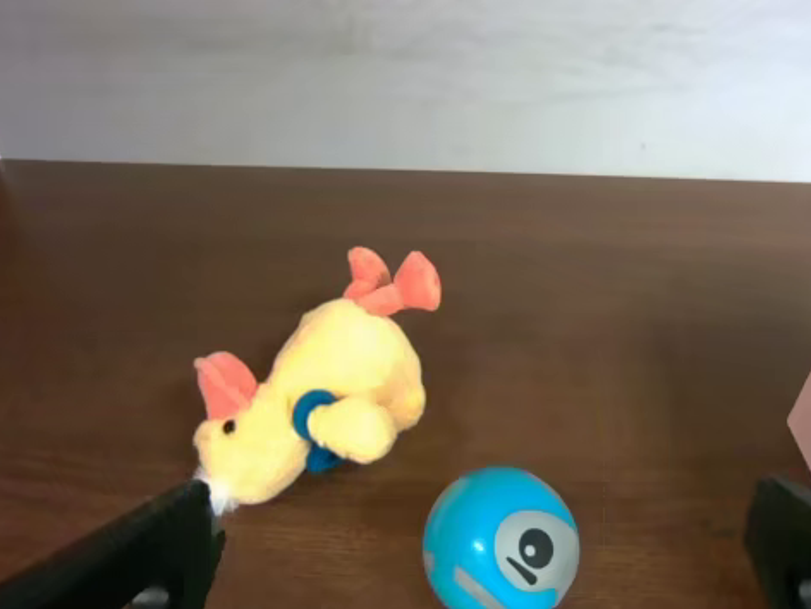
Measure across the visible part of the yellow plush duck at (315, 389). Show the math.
Actual span ~ 13.2 cm
Edges: (199, 472), (439, 302)
Span in the image = sqrt((439 - 199)**2 + (472 - 302)**2) = 294 px
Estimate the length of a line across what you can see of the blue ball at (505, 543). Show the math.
Actual span ~ 5.5 cm
Edges: (423, 543), (578, 543)
Span in the image = 578 - 423 = 155 px
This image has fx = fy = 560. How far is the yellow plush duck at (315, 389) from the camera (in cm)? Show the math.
Depth = focal length * actual span / span in the image = 560 * 13.2 / 294 = 25.1 cm
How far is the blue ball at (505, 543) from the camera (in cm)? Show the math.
Depth = focal length * actual span / span in the image = 560 * 5.5 / 155 = 19.9 cm
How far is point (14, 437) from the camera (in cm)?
29.1
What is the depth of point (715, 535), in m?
0.25
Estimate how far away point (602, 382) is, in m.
0.34
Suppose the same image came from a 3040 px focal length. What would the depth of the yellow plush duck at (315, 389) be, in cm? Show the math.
Depth = focal length * actual span / span in the image = 3040 * 13.2 / 294 = 136.5 cm
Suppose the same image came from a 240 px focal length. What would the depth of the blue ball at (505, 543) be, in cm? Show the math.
Depth = focal length * actual span / span in the image = 240 * 5.5 / 155 = 8.5 cm
